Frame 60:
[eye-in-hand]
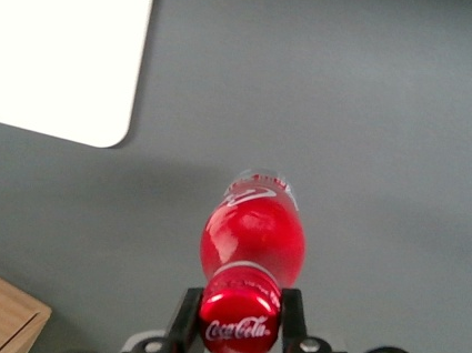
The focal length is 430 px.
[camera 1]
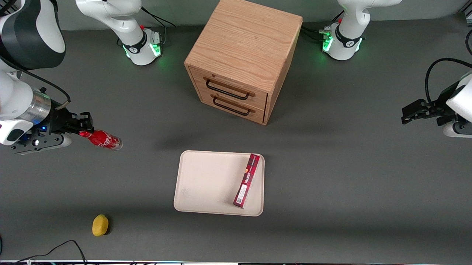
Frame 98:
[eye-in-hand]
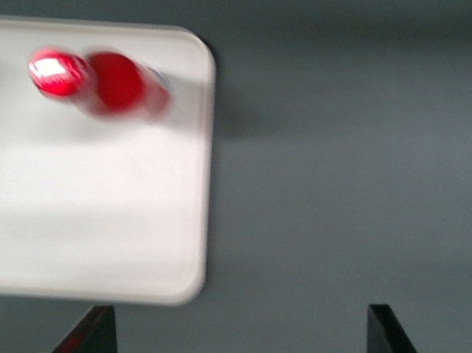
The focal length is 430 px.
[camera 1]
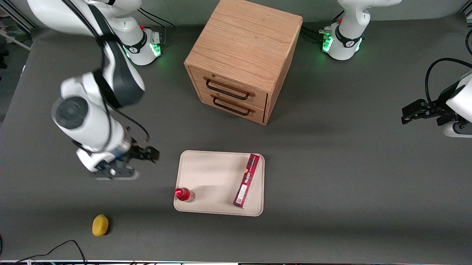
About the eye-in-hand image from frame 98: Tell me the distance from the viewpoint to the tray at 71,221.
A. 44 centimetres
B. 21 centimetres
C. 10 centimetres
A. 44 centimetres
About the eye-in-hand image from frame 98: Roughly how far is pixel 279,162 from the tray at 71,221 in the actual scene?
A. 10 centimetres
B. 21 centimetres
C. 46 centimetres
B. 21 centimetres
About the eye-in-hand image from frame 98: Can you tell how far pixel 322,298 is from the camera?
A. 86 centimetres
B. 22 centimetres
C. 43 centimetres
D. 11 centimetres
C. 43 centimetres
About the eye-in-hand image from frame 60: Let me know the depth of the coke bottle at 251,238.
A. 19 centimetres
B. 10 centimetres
A. 19 centimetres
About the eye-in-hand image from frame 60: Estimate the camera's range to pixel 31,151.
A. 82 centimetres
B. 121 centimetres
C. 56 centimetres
C. 56 centimetres
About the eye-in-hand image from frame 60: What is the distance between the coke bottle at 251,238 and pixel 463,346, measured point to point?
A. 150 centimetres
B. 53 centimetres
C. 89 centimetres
B. 53 centimetres
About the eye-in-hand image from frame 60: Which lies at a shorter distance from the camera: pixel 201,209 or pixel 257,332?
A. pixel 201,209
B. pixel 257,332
B. pixel 257,332
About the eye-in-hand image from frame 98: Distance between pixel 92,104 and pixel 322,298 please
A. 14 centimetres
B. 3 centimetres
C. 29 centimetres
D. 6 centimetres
C. 29 centimetres
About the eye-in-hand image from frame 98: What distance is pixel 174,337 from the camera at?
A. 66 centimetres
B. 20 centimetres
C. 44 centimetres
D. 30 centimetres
C. 44 centimetres
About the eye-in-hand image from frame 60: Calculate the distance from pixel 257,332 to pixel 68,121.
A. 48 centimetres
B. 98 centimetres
A. 48 centimetres
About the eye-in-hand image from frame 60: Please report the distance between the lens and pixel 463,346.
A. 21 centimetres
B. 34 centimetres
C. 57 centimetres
C. 57 centimetres
